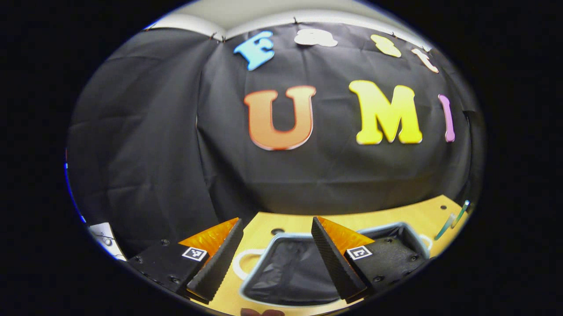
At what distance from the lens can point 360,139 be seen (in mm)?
449

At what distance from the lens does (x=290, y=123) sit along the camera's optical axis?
511 mm

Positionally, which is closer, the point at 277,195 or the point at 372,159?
the point at 372,159

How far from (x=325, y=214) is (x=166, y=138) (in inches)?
30.38

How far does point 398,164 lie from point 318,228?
53.2 centimetres

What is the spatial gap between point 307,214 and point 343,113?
1.587 feet

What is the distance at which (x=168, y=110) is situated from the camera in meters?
0.433

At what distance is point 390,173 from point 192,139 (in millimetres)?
867

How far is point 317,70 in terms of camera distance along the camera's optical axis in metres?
0.463

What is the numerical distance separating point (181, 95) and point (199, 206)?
60.9cm

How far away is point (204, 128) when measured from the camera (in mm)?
561

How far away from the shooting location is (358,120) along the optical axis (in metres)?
0.444

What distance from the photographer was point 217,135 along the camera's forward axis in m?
0.556

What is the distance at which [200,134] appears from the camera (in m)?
0.571

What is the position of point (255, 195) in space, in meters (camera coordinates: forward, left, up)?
(0.574, 0.107, -0.166)

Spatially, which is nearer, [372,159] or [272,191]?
[372,159]

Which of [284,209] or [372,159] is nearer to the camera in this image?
[372,159]

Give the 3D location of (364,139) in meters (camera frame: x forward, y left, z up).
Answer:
(0.444, -0.305, 0.088)

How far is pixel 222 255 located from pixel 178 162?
1.938ft

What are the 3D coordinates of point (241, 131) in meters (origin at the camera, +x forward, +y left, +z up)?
(0.559, 0.162, 0.136)

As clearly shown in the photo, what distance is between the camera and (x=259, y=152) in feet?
1.806
